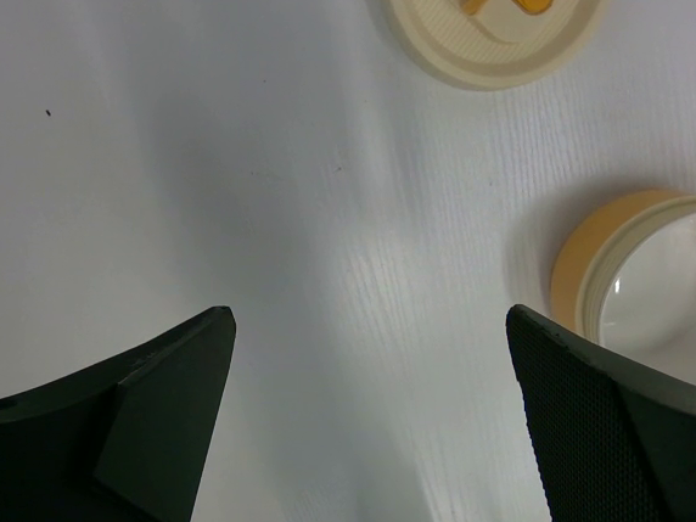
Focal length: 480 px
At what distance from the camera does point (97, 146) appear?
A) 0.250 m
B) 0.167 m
A
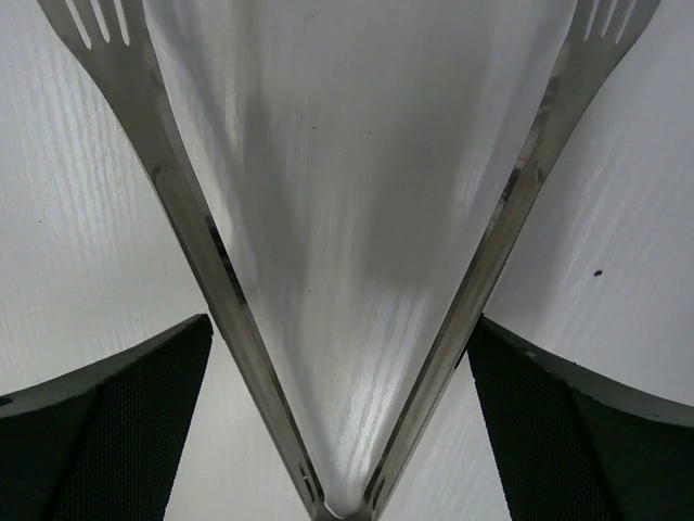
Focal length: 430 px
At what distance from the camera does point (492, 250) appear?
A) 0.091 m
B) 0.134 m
B
